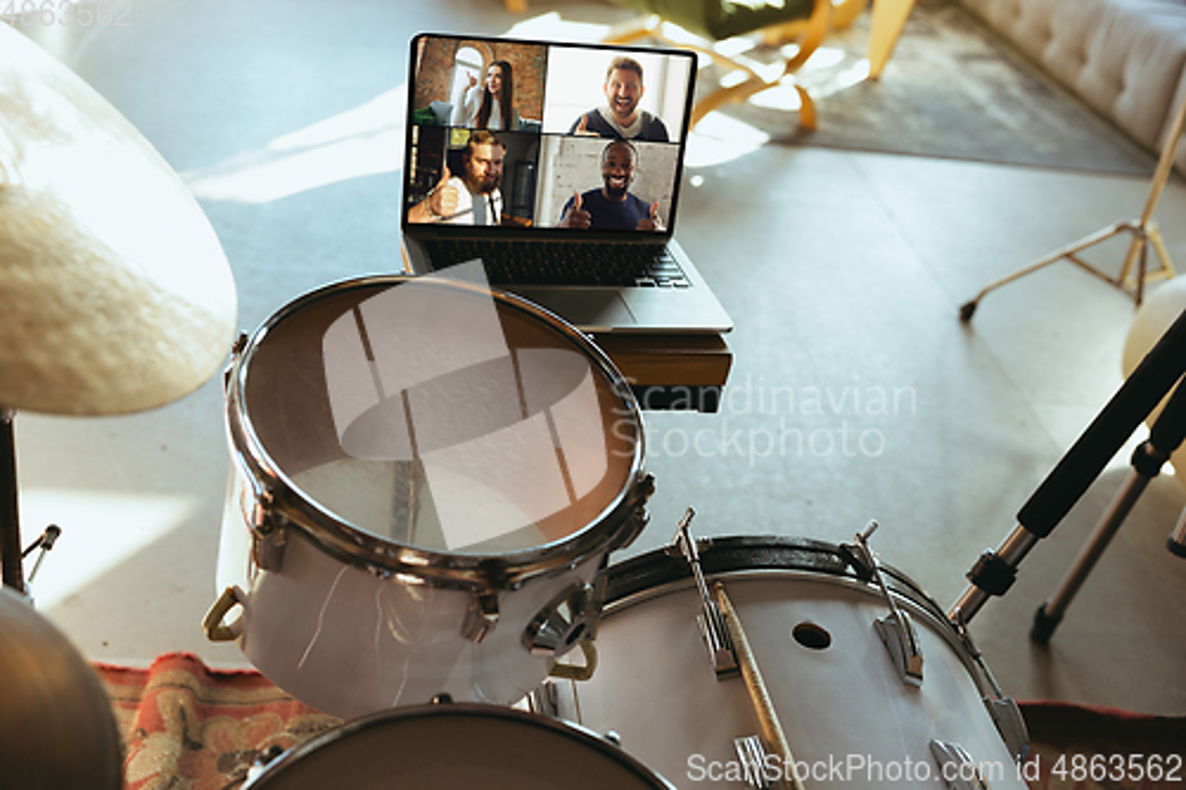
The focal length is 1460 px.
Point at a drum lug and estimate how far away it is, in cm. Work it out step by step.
Location: (705, 603)
Endpoints: (684, 513), (729, 677)
Size in pixels = √((729 − 684)² + (677 − 513)²) = 170 px
Real size ≈ 13.8 cm
Distance from the camera = focal length × real size ÷ size in pixels = 1460 × 13.8 ÷ 170 = 118.5 cm
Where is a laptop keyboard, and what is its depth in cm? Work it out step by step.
Location: (563, 262)
Endpoints: (425, 250), (681, 271)
Size in pixels = √((681 − 425)² + (271 − 250)²) = 257 px
Real size ≈ 28.2 cm
Distance from the camera = focal length × real size ÷ size in pixels = 1460 × 28.2 ÷ 257 = 160.2 cm
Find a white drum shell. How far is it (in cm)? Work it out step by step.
Location: (800, 684)
Endpoints: (558, 684), (990, 717)
Size in pixels = √((990 − 558)² + (717 − 684)²) = 433 px
Real size ≈ 35.2 cm
Distance from the camera = focal length × real size ÷ size in pixels = 1460 × 35.2 ÷ 433 = 118.7 cm
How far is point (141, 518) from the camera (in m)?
1.77
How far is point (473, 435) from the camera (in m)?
1.25
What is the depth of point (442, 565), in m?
1.02
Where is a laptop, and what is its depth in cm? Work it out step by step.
Location: (556, 176)
Endpoints: (411, 51), (731, 328)
Size in pixels = √((731 − 411)² + (328 − 51)²) = 423 px
Real size ≈ 46.4 cm
Distance from the camera = focal length × real size ÷ size in pixels = 1460 × 46.4 ÷ 423 = 160.2 cm
